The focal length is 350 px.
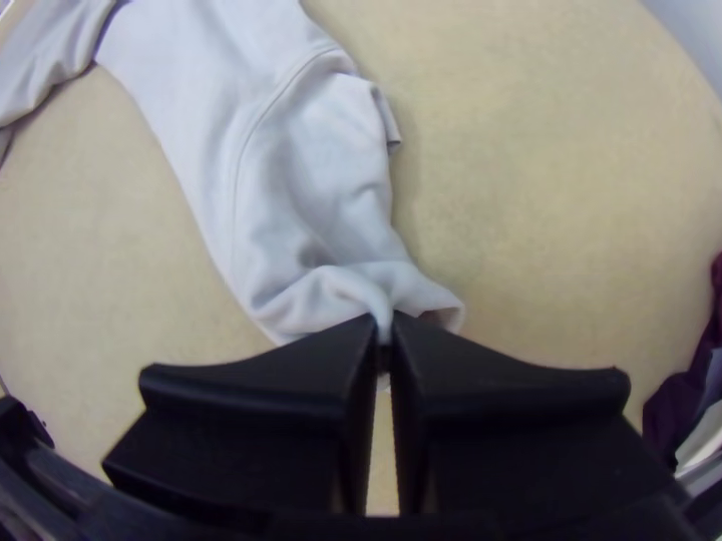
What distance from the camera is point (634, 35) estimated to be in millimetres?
175

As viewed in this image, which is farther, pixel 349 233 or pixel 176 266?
pixel 176 266

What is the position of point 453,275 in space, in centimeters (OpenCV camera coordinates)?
(5.1, 0.3, 18.8)

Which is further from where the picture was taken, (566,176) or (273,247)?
(566,176)

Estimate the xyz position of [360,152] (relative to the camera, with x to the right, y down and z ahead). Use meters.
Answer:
(-0.001, -0.056, 0.158)

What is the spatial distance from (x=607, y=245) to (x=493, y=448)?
0.209 m

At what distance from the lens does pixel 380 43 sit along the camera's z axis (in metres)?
0.184

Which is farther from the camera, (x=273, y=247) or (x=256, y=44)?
(x=256, y=44)

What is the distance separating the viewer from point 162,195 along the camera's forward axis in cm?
19.2

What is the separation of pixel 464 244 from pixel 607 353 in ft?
0.429

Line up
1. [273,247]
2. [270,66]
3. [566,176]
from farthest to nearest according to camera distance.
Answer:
[566,176]
[270,66]
[273,247]

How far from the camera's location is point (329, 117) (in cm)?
16.1

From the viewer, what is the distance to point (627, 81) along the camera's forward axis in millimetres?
178

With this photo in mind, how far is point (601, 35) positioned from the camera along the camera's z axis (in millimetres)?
177

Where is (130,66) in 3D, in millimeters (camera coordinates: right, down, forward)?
(-176, -142, 178)

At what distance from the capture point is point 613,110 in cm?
18.0

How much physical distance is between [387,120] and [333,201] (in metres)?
0.055

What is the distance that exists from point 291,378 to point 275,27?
19.8 centimetres

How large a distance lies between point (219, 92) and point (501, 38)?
18.7 cm

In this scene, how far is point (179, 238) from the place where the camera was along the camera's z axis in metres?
0.192

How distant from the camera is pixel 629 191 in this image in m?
0.182

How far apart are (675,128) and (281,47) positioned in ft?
1.018

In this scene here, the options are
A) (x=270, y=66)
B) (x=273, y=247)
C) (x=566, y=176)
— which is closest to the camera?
(x=273, y=247)
